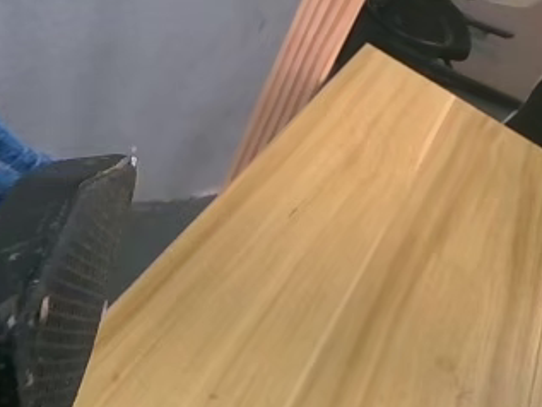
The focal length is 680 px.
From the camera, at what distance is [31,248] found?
0.069 meters

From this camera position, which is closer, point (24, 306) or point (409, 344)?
point (24, 306)

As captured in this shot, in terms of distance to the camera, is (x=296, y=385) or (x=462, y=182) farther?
(x=462, y=182)

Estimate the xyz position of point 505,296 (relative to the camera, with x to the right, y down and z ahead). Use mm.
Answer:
(140, 56, 396)

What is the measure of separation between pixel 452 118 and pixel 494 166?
0.065m

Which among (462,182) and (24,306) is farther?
(462,182)

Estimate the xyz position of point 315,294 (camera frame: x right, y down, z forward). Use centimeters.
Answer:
(2.5, 5.0, 36.9)

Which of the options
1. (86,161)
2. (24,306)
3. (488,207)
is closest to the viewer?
(24,306)

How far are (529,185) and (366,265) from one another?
0.171 meters

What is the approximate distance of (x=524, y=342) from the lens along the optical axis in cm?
37.2

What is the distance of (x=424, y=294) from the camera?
0.386m

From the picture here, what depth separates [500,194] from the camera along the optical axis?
1.553ft

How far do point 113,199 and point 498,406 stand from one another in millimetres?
301

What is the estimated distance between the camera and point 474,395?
34.2 cm

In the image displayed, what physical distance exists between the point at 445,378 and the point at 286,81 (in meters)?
0.310

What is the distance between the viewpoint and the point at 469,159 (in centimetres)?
49.9

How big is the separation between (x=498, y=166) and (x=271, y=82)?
206mm

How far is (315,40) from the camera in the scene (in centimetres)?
55.0

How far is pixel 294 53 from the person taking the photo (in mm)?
560

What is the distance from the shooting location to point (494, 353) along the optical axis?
0.364 meters

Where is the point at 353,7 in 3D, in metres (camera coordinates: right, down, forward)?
(0.065, -0.153, 0.520)

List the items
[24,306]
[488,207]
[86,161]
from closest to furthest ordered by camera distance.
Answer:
[24,306] → [86,161] → [488,207]

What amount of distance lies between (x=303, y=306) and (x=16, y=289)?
0.998 ft
